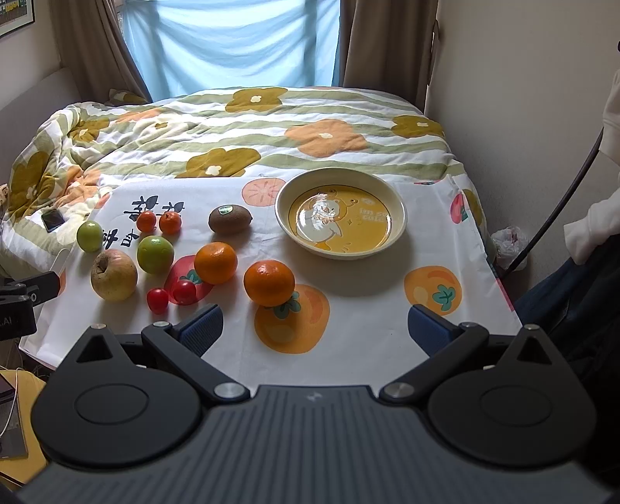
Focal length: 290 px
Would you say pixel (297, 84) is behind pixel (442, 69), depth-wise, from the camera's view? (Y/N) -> Y
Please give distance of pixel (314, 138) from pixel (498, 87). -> 73.9 cm
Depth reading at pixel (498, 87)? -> 80.3 cm
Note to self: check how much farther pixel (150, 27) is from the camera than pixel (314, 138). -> 17.5 cm
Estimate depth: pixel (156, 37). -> 122.2 cm
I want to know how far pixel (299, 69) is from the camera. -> 151.0 cm
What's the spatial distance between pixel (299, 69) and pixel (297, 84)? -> 9.7 cm
